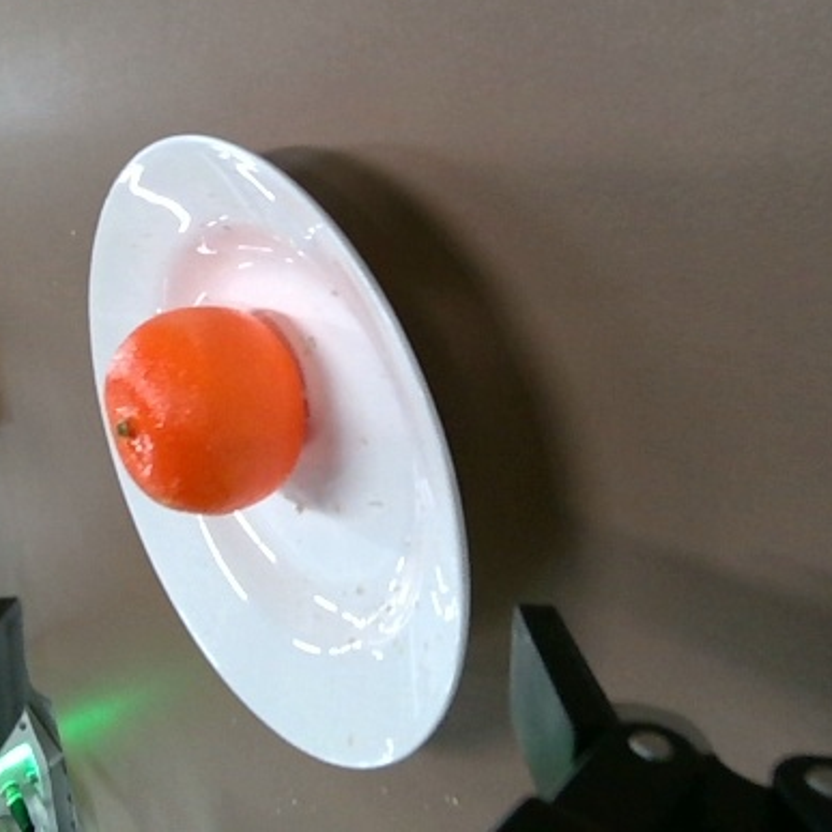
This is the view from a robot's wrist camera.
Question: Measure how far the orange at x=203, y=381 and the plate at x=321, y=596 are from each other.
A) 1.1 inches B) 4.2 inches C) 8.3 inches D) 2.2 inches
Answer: B

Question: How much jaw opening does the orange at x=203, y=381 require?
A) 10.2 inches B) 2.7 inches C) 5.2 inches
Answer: B

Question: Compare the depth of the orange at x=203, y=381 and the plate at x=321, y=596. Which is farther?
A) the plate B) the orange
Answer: A

